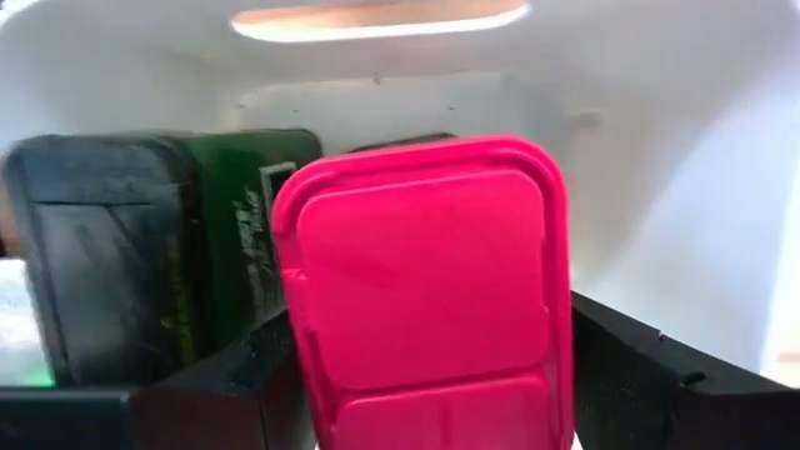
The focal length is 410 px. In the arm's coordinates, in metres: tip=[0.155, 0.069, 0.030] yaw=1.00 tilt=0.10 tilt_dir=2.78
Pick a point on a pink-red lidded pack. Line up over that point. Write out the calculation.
Pink-red lidded pack: pixel (425, 274)
Going straight down, the gripper lands at: (440, 299)
Error right in the picture ≈ -0.005 m
Error up in the picture ≈ 0.021 m
Picture right, in the arm's axes = (cos(yaw), sin(yaw)) = (cos(1.00), sin(1.00)) = (0.540, 0.841)
Picture up, in the arm's axes = (-sin(yaw), cos(yaw)) = (-0.841, 0.540)
Move = error right × picture right + error up × picture up = -0.005 × (0.540, 0.841) + 0.021 × (-0.841, 0.540) = (-0.020, 0.007) m
Target = tip + move = (0.155, 0.069) + (-0.020, 0.007) = (0.135, 0.076) m
Length of the move = √((-0.020)² + 0.007²) = 0.021 m
Lined up already (within 0.02 m)? 0.021 ≥ 0.02, so no
